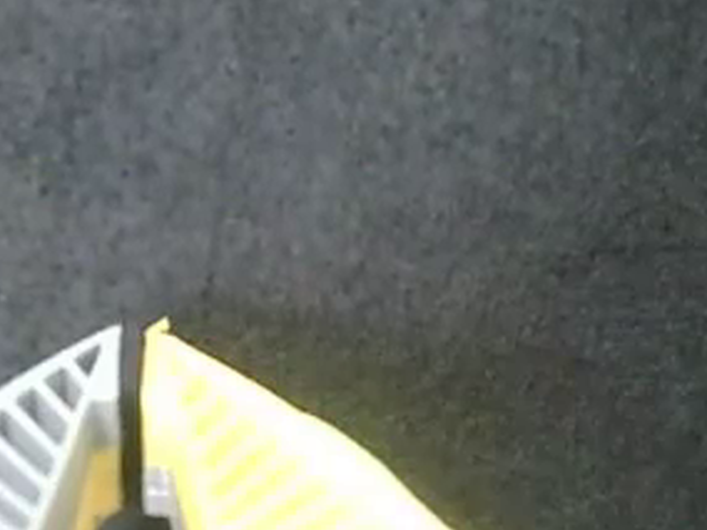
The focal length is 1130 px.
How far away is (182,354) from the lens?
11.9 cm

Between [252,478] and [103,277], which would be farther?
[103,277]

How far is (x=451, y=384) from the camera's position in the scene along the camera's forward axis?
13.8 centimetres

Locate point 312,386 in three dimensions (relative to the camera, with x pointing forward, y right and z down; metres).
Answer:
(0.135, -0.005, 0.014)

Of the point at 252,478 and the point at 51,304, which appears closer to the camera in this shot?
the point at 252,478

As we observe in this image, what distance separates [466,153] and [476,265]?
0.01m

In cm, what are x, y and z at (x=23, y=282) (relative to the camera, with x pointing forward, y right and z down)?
(13.0, -3.9, 0.2)

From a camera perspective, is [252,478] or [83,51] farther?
[83,51]

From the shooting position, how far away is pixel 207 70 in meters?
0.13

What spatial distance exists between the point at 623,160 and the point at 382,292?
0.109ft

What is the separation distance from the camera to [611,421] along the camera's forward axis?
0.14m

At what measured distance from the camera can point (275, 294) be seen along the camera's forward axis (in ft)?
0.44

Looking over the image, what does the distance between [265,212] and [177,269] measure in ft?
0.04

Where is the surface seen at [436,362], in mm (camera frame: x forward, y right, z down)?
(138, 10, 11)

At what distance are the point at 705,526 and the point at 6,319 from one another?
0.281 ft

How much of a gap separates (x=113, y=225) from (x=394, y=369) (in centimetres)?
3.7

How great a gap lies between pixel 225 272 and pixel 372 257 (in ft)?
0.06

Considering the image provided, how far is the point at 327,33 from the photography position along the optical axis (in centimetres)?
13.6

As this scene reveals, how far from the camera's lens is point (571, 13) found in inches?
5.55

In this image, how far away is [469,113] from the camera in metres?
0.14

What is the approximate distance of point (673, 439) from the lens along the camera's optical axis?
143 millimetres
